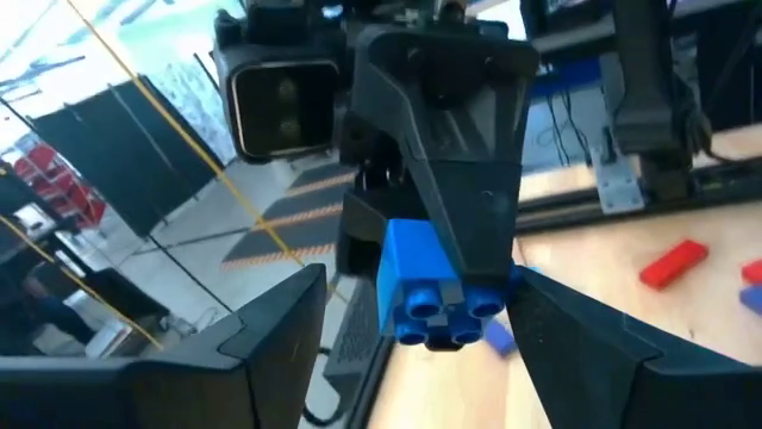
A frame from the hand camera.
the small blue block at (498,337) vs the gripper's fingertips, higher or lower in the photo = Lower.
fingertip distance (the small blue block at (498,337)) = 0.385 m.
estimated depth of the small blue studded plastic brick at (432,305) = 0.092 m.
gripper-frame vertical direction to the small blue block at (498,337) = Down.
